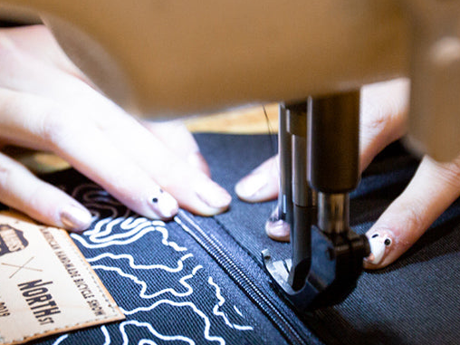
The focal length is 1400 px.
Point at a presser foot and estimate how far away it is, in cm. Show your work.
Position in the image: (320, 271)
Edges: (277, 290), (368, 248)
Size in the image = √((368 - 277)² + (290 - 248)²) = 100 px
True size ≈ 3.5 cm
Depth = focal length · true size / size in the image = 1400 · 3.5 / 100 = 49.0 cm
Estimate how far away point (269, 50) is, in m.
0.42
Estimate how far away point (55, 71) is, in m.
0.68
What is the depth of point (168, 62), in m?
0.42
